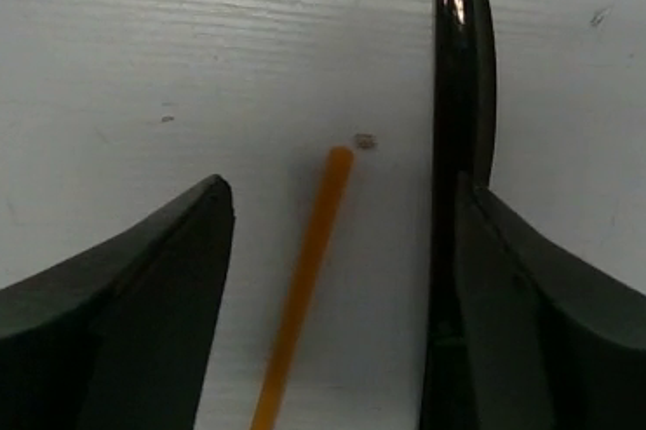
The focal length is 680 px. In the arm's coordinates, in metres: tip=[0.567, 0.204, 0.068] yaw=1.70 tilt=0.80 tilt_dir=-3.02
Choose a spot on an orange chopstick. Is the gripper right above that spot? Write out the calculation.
Orange chopstick: at (338, 167)
Going straight down, the gripper lands at: (348, 162)
Gap right in the picture ~ -0.002 m
Gap up in the picture ~ -0.002 m
Picture right, in the arm's axes = (cos(yaw), sin(yaw)) = (cos(1.70), sin(1.70)) = (-0.129, 0.992)
Picture up, in the arm's axes = (-sin(yaw), cos(yaw)) = (-0.992, -0.129)
Move = gap right * picture right + gap up * picture up = -0.002 * (-0.129, 0.992) + (-0.002) * (-0.992, -0.129) = (0.002, -0.002) m
Target = tip + move = (0.567, 0.204) + (0.002, -0.002) = (0.569, 0.202) m
Length of the move = sqrt(0.002**2 + (-0.002)**2) = 0.003 m
Lined up (within 0.02 m)? 0.003 < 0.02, so yes
